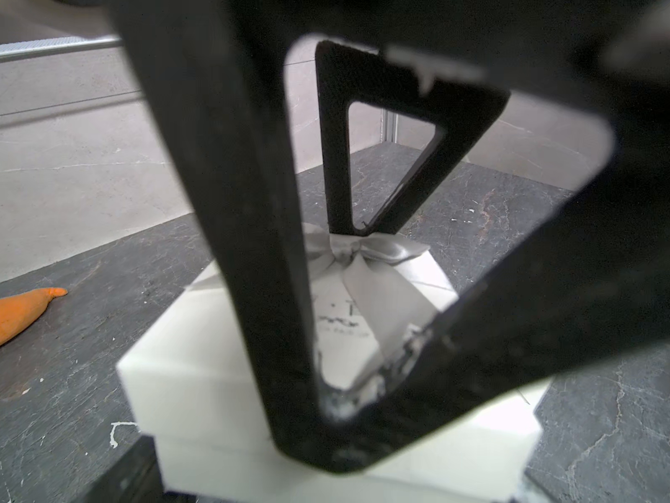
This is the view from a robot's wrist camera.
**how about pixel (22,389), is it farther than 20 centimeters from the camera**
yes

**What's the range from the camera to pixel (572,453)? No need to be exact.**
24 centimeters

**Check if pixel (128,123) is closer to camera than pixel (80,479).**
no

**Need depth of pixel (42,74) from the camera. No need to be exact.**
39 centimeters

**Pixel (89,262) is how far from the camera? No need to be exact.**
47 centimeters

**how far away is pixel (100,109) from the camera in this shot
No need to be exact.**
45 centimeters

